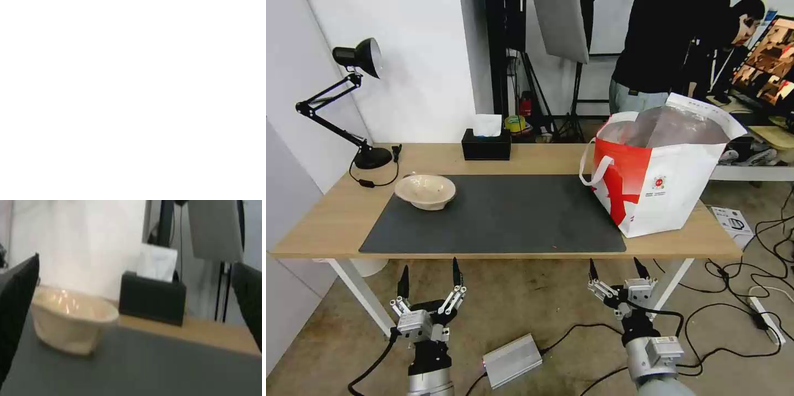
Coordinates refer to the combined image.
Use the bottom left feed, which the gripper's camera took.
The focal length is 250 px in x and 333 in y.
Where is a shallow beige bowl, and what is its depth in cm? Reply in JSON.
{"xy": [73, 319], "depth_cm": 43.2}
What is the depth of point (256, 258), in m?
2.650
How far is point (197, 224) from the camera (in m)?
2.118
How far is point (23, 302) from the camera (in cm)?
11.0
